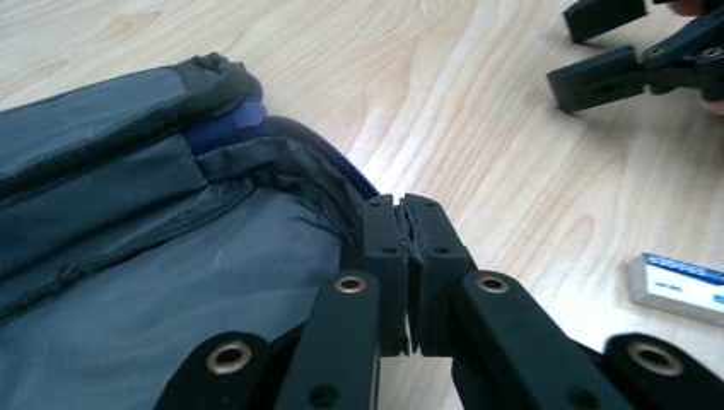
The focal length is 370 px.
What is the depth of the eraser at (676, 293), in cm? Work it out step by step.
Physical size ≈ 1.9 cm
Endpoints: (671, 311), (685, 263)
Size in pixels = √((685 − 671)² + (311 − 263)²) = 50 px
Distance = focal length × physical size ÷ size in pixels = 370 × 1.9 ÷ 50 = 14.1 cm
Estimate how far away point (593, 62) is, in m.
0.181
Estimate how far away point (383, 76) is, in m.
0.220
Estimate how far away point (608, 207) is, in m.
0.170
